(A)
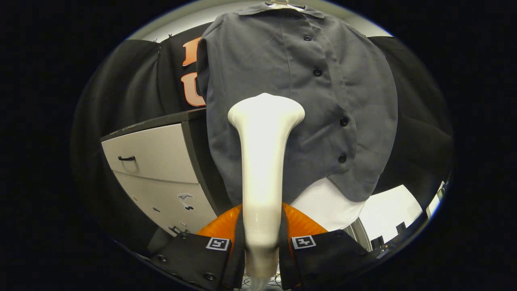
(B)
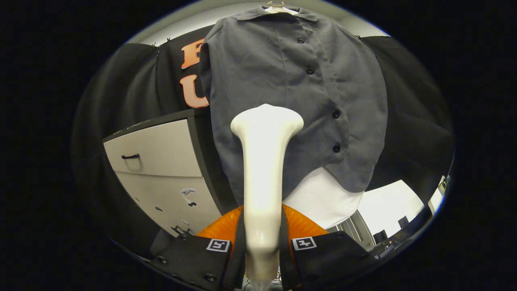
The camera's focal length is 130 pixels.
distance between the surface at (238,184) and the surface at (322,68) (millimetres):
348
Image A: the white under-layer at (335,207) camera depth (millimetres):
278
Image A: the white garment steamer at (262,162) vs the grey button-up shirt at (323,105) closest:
white garment steamer
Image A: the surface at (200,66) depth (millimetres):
202
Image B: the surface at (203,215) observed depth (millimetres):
370
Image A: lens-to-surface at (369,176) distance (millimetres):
231
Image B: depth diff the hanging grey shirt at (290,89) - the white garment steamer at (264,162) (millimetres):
96
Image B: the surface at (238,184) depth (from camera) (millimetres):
272
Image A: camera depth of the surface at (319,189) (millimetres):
262
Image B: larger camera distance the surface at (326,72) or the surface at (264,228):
surface at (326,72)
